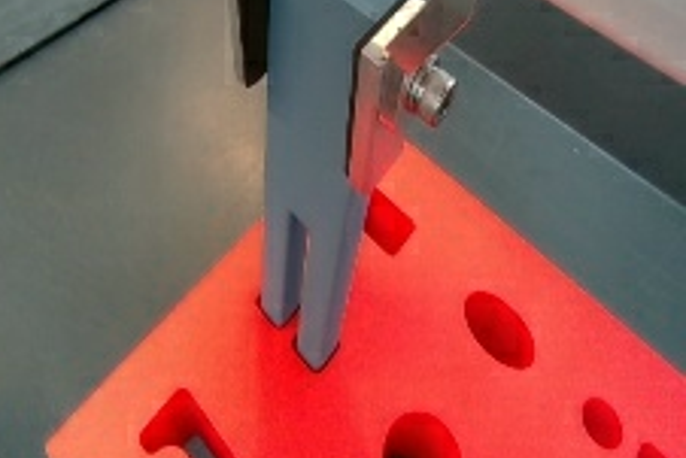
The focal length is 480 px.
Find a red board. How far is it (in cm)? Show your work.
Pixel: (547, 441)
Opposite edges: (116, 373), (675, 373)
Apparent span = 675 − 116 = 559 px
Physical span ≈ 26.7 cm
Depth = focal length × physical span / apparent span = 480 × 26.7 / 559 = 22.9 cm
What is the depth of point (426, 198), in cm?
27.2
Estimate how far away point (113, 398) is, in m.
0.211
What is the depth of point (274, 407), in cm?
21.2
